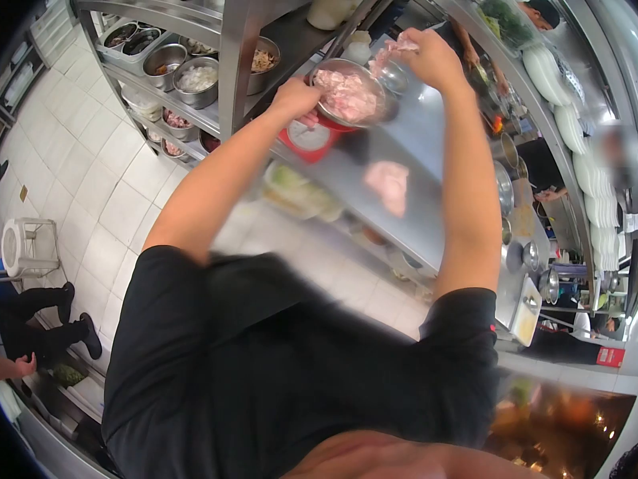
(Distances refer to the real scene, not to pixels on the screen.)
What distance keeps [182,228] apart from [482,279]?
35.9 centimetres

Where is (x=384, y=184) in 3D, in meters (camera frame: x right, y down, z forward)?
(0.178, -0.153, 0.645)

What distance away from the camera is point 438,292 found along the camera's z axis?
284mm

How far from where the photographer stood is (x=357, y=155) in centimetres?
62.5

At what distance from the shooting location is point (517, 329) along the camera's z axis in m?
0.945

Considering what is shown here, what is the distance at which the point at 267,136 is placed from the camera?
309mm

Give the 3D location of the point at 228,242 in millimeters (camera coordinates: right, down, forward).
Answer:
(-548, 18, 1418)

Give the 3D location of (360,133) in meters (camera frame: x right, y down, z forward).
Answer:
(0.112, -0.294, 0.628)

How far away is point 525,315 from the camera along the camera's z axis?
3.233ft

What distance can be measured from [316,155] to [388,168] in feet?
0.694

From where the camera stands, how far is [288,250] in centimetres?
141.8

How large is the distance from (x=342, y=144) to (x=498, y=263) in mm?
475

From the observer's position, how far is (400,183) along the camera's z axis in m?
0.668

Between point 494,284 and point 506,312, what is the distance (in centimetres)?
102.9

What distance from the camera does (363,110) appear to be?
17.79 inches

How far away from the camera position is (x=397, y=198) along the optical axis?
0.656m
